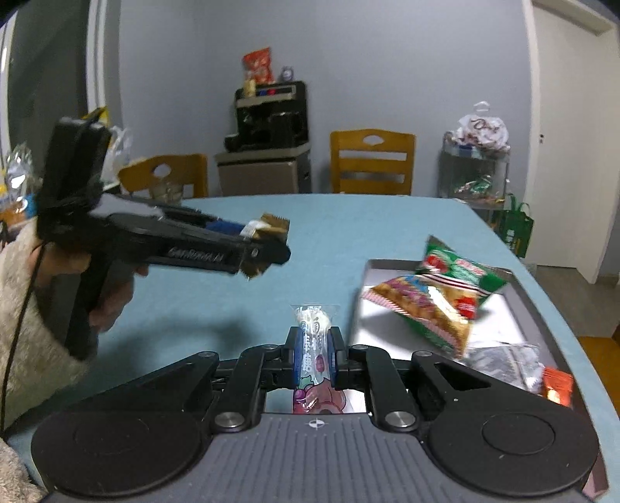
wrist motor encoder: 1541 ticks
(1) whats closer to the camera the orange-patterned bag at (422, 305) or the silvery packet at (500, 364)
Solution: the silvery packet
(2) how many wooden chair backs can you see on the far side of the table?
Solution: there are two wooden chair backs over there.
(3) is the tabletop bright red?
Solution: no, it's light blue
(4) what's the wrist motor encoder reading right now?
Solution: the wrist motor encoder reads 1541 ticks.
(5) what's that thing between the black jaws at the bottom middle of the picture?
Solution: it's a clear and white packet with a pink cartoon design on it.
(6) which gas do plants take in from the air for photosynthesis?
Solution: carbon dioxide
